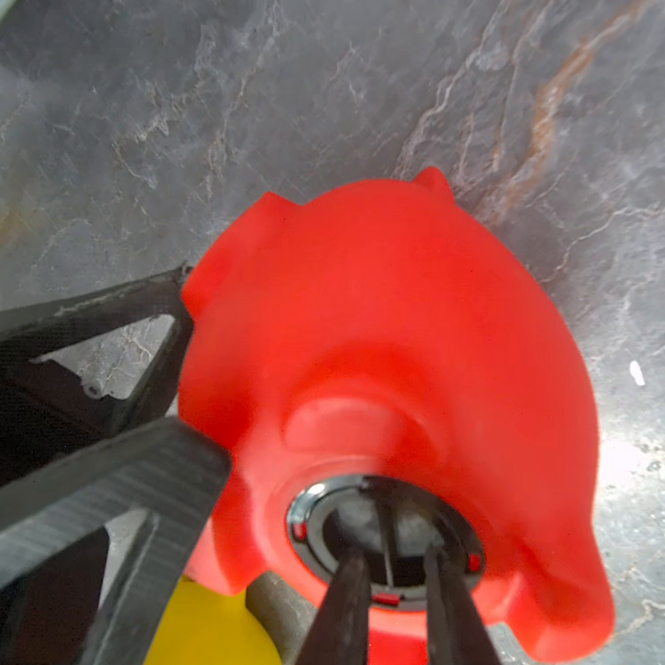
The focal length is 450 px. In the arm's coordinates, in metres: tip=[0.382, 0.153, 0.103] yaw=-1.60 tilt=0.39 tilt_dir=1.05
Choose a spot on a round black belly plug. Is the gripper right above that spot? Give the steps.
Round black belly plug: pixel (412, 524)
Going straight down, the gripper lands at: (397, 570)
Error right in the picture ≈ 0.004 m
Error up in the picture ≈ 0.012 m
Picture right, in the arm's axes = (cos(yaw), sin(yaw)) = (cos(-1.60), sin(-1.60)) = (-0.029, -1.000)
Picture up, in the arm's axes = (-sin(yaw), cos(yaw)) = (1.000, -0.029)
Move = error right · picture right + error up · picture up = 0.004 · (-0.029, -1.000) + 0.012 · (1.000, -0.029) = (0.012, -0.004) m
New position = tip + move = (0.382, 0.153) + (0.012, -0.004) = (0.394, 0.149) m
Length of the move = √(0.012² + (-0.004)²) = 0.013 m
Lined up (within 0.02 m)? 0.013 < 0.02, so yes
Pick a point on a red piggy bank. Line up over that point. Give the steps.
Red piggy bank: pixel (391, 347)
Going straight down, the gripper lands at: (397, 570)
Error right in the picture ≈ -0.001 m
Error up in the picture ≈ 0.047 m
Picture right, in the arm's axes = (cos(yaw), sin(yaw)) = (cos(-1.60), sin(-1.60)) = (-0.029, -1.000)
Picture up, in the arm's axes = (-sin(yaw), cos(yaw)) = (1.000, -0.029)
Move = error right · picture right + error up · picture up = -0.001 · (-0.029, -1.000) + 0.047 · (1.000, -0.029) = (0.047, 0.000) m
New position = tip + move = (0.382, 0.153) + (0.047, 0.000) = (0.429, 0.153) m
Length of the move = √(0.047² + 0.000²) = 0.047 m
Lined up before the move (within 0.02 m)? 0.047 ≥ 0.02, so no
